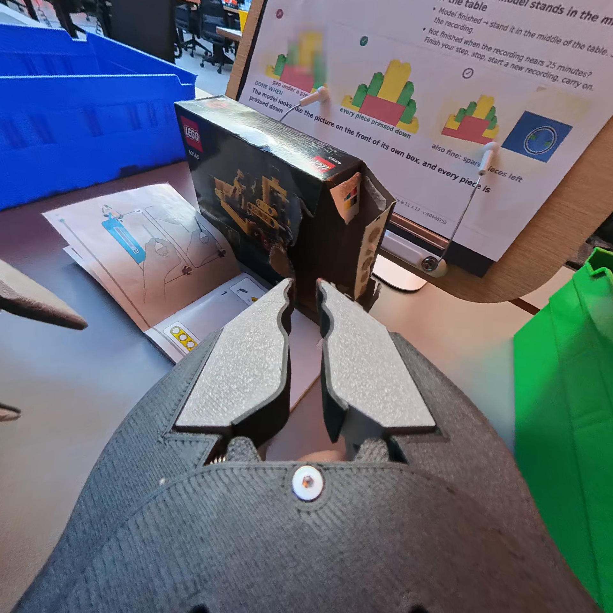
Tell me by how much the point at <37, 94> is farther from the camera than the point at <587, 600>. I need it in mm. About 184 mm.
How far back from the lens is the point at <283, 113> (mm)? Its depth is about 245 mm.
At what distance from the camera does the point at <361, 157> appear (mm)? Around 225 mm.
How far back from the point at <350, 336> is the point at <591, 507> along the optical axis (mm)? Approximately 29 mm.
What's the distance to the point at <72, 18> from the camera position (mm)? 3724 mm.
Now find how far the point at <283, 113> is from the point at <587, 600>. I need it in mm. Roughly 315 mm in a straight line.
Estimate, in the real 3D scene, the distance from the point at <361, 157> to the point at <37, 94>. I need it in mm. My estimate is 288 mm.
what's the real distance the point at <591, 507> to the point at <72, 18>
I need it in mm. They're about 6600 mm apart.
